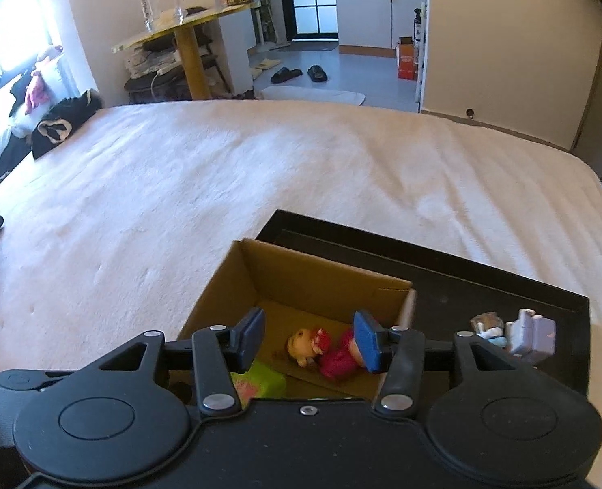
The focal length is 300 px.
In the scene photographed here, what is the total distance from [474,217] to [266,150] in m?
0.387

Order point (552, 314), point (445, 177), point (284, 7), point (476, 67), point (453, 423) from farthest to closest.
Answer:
point (284, 7) → point (476, 67) → point (445, 177) → point (552, 314) → point (453, 423)

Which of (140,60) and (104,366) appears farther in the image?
(140,60)

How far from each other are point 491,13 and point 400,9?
1.371 metres

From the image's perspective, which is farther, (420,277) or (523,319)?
(420,277)

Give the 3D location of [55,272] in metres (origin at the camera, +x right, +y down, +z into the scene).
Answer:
(-0.446, 0.052, 0.412)

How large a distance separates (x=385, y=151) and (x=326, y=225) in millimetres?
246

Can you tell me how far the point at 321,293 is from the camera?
0.272 m

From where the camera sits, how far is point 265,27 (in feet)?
8.760

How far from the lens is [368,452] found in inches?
1.69

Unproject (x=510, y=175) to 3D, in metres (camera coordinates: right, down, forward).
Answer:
(0.377, -0.124, 0.438)

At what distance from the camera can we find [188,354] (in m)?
0.086

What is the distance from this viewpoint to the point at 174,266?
0.387 metres

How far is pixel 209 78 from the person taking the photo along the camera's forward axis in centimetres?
157.8

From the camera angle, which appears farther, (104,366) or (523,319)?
(523,319)

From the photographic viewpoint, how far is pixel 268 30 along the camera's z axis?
106.84 inches

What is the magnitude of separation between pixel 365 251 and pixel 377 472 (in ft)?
1.085

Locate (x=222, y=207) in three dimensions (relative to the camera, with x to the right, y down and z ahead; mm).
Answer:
(-123, -57, 458)

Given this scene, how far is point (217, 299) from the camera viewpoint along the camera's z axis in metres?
0.250

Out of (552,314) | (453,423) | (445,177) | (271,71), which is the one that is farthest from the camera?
(271,71)

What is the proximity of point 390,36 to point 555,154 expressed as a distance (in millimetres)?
2354

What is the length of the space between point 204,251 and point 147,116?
665 millimetres

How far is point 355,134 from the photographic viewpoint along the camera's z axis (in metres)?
0.558
